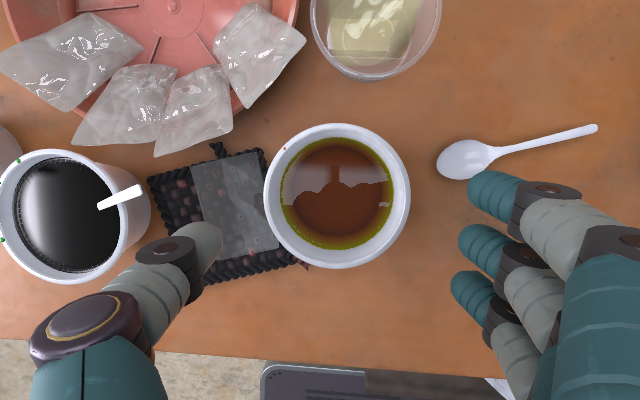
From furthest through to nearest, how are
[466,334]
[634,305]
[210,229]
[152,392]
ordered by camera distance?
1. [466,334]
2. [210,229]
3. [152,392]
4. [634,305]

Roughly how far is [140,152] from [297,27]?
19.9cm

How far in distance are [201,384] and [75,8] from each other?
1.306m

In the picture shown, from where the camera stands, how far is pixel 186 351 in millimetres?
327

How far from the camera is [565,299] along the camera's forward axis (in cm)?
8.8

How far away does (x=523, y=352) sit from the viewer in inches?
5.67

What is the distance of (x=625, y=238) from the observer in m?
0.094

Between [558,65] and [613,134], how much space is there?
8.3cm

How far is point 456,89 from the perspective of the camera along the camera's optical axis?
0.900ft

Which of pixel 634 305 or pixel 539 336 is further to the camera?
pixel 539 336

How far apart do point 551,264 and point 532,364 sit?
5.5 cm

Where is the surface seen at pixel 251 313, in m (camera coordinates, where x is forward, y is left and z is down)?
(0.317, 0.074, 0.123)

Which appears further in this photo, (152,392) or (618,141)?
(618,141)

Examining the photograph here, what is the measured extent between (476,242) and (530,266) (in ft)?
0.117

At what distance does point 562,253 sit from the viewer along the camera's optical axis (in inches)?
4.30

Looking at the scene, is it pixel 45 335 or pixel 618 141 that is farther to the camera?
pixel 618 141

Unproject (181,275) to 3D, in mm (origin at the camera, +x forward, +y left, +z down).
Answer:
(155, 73, 40)

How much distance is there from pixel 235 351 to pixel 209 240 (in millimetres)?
197

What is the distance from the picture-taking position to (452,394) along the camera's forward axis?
64.2 centimetres

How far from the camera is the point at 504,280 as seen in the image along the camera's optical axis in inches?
6.23

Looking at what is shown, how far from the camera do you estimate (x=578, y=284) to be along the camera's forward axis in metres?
0.086

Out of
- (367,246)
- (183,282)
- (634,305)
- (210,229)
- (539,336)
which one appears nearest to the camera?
(634,305)

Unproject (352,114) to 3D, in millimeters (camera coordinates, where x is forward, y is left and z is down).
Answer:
(283, -31, -83)
